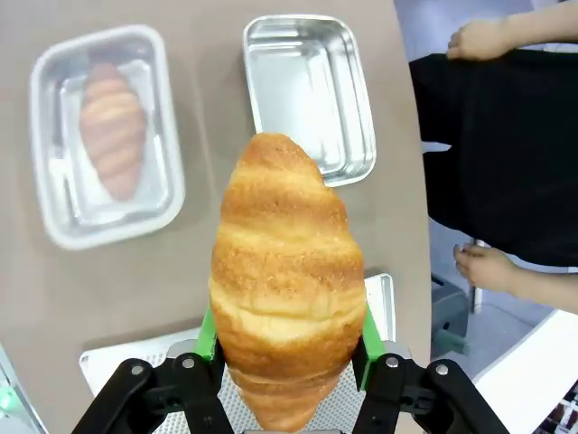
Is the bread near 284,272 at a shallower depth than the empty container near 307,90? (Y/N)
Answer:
Y
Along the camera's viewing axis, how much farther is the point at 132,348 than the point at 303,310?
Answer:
I'd say 22.3 centimeters.
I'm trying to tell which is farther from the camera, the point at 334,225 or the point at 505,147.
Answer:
That's the point at 505,147.
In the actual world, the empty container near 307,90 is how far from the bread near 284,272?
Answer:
It comes to 32.0 centimeters.
